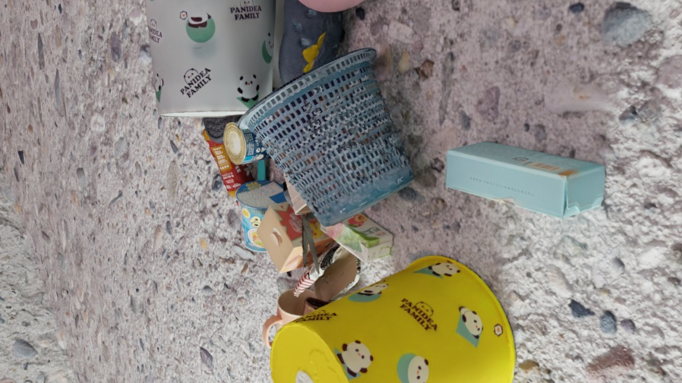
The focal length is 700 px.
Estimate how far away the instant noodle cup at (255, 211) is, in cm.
129.6
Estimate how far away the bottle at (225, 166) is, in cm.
135.5
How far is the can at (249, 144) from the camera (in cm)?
123.1
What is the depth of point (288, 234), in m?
1.163
